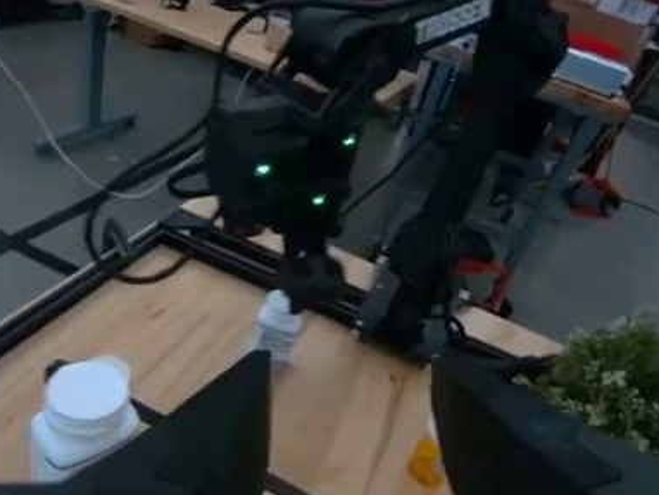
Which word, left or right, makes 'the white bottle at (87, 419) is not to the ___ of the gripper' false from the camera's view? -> Left.
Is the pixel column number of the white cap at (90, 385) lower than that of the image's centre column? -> Yes.
